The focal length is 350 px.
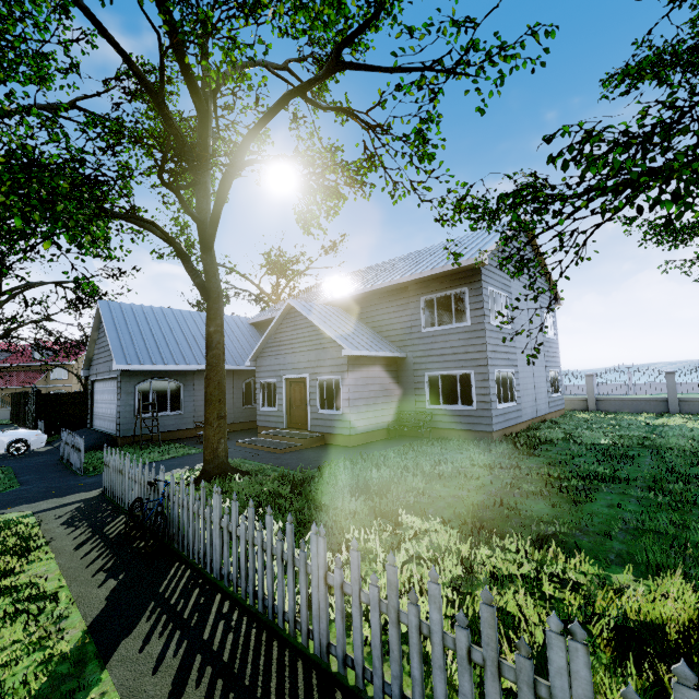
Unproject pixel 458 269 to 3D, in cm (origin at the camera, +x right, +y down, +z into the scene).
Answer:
(389, -287, 1250)

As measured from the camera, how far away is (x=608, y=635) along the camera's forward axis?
3.14m

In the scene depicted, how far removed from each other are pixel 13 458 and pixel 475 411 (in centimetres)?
1763

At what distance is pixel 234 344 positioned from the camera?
1906cm

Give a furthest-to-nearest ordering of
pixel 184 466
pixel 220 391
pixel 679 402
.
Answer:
pixel 679 402
pixel 184 466
pixel 220 391

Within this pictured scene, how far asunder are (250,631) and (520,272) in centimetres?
666

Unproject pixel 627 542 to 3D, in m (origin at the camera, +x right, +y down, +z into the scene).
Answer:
(3.54, 2.46, 4.45)

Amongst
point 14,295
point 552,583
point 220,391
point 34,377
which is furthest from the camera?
point 34,377

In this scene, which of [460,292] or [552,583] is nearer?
[552,583]

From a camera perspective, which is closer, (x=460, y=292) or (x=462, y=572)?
(x=462, y=572)

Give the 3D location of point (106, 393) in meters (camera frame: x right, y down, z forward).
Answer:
(-11.42, 2.08, 16.42)

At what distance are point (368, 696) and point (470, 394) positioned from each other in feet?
34.9

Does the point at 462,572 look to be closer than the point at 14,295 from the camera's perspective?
Yes

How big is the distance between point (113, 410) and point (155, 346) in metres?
3.30

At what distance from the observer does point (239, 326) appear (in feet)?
69.1

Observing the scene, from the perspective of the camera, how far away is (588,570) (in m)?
4.14

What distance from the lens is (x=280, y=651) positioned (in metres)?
3.21

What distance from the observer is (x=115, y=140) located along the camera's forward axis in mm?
11078

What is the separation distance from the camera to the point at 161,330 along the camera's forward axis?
17078 millimetres

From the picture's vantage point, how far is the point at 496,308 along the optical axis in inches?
520

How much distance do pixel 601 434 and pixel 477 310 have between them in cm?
607

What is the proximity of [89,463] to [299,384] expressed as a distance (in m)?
7.52

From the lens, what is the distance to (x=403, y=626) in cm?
338
